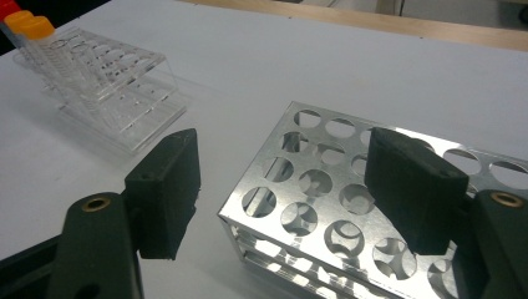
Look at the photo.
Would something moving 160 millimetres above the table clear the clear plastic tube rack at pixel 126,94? Yes.
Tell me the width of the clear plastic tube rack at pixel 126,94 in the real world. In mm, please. Roughly 104 millimetres.
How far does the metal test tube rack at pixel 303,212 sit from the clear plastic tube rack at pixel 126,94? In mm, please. Roughly 246 millimetres.
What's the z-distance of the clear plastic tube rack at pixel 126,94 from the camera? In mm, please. Roughly 292 millimetres.
